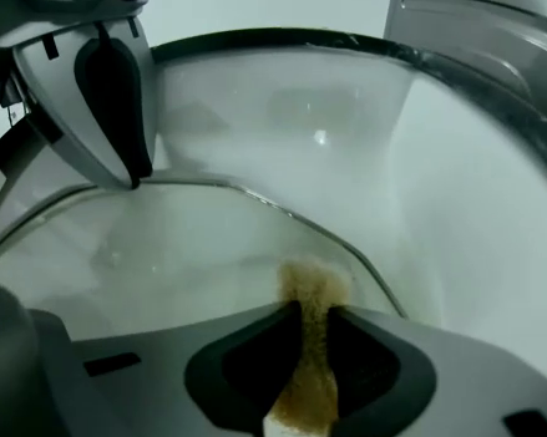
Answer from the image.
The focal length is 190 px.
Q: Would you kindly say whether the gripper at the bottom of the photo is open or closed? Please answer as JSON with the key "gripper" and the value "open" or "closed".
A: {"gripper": "closed"}
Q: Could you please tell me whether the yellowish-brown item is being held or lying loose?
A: Held between the fingertips
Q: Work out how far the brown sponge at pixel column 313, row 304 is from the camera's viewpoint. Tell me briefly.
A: From the lens, the brown sponge at pixel column 313, row 304 is about 10.3 centimeters away.
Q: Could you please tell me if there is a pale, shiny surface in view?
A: Yes, there is.
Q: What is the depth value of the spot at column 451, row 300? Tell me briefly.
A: Measured from the camera, the spot at column 451, row 300 is 7.9 centimeters away.
